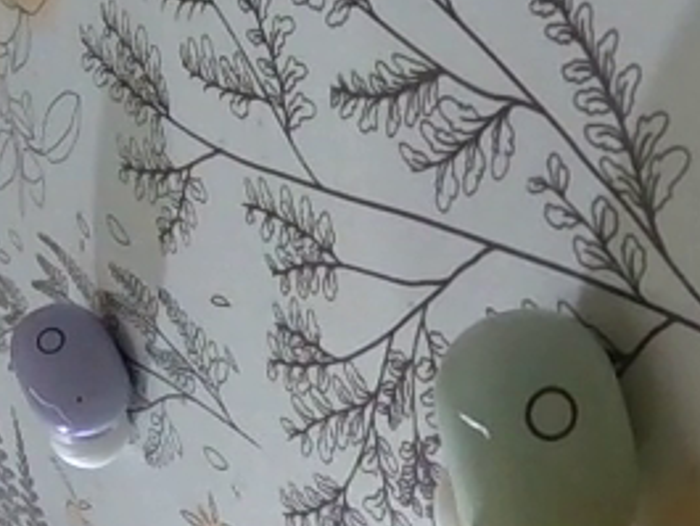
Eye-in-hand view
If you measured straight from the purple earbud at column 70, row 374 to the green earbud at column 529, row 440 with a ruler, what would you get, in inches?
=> 4.1 in
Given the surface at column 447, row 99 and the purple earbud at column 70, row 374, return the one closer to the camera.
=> The surface at column 447, row 99
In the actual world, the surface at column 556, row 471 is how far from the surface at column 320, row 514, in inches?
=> 2.4 in
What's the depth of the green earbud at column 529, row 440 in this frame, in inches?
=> 3.0 in
